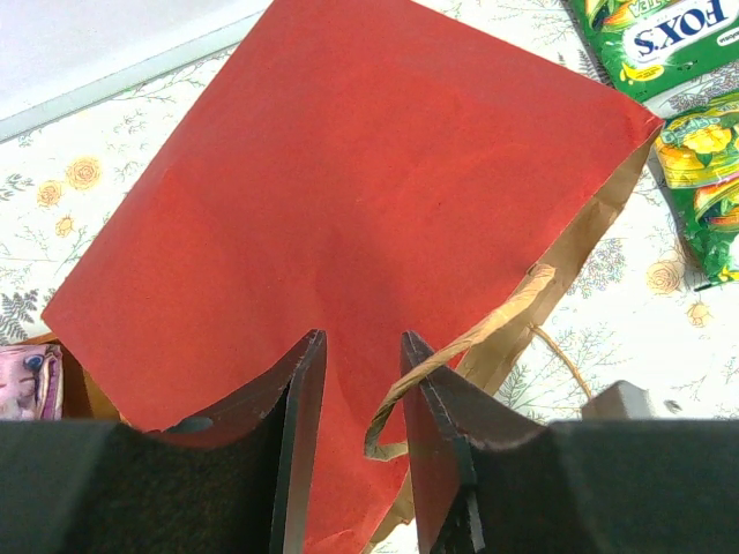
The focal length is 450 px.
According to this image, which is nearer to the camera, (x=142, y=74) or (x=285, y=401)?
(x=285, y=401)

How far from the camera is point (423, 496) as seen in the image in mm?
91

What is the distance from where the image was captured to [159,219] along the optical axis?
274 millimetres

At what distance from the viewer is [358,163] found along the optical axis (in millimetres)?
244

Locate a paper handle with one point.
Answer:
(462,346)

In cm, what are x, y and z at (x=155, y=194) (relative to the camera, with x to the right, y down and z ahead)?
(-13.6, -5.6, 28.0)

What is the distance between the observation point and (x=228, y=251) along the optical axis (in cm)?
25.4

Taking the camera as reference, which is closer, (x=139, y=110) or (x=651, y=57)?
(x=651, y=57)

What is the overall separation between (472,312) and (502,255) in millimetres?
30

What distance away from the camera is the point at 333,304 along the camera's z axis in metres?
0.229

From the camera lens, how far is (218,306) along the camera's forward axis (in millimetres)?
249

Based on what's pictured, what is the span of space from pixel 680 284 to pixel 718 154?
103mm

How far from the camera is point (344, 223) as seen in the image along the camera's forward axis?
0.774 ft

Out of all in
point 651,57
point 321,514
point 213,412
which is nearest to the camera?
point 213,412

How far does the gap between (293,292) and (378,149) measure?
0.090 metres

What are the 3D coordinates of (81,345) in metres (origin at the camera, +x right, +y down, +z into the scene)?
(-0.180, 0.039, 0.274)

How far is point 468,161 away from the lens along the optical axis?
22.7 centimetres

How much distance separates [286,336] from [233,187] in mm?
96
